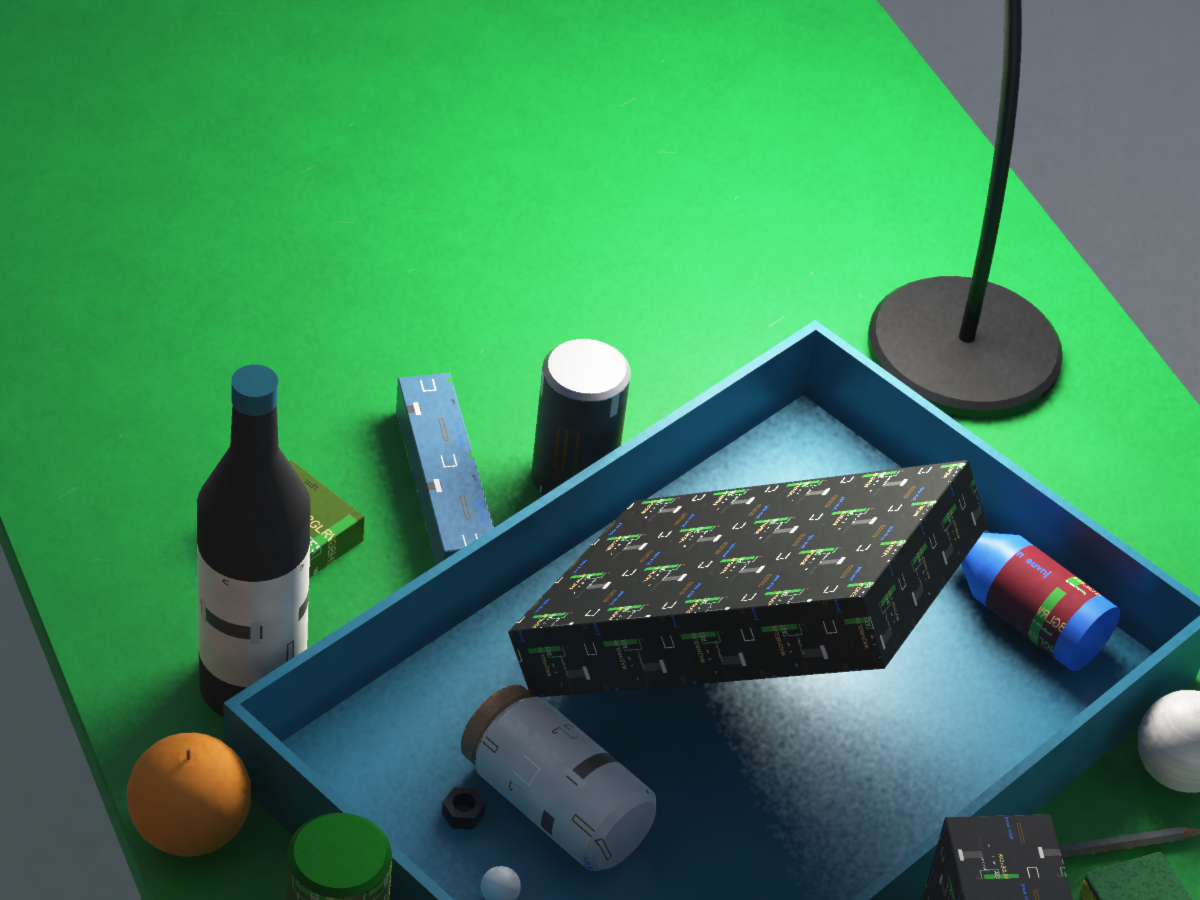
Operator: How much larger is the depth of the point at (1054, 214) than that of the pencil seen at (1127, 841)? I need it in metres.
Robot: 1.94 m
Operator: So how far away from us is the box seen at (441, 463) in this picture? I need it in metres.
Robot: 2.20 m
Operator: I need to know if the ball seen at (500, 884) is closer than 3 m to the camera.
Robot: yes
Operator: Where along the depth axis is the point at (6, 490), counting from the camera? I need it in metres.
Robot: 2.19 m
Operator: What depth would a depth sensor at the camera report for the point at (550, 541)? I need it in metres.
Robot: 2.17 m
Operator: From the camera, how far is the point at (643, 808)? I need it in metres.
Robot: 1.96 m
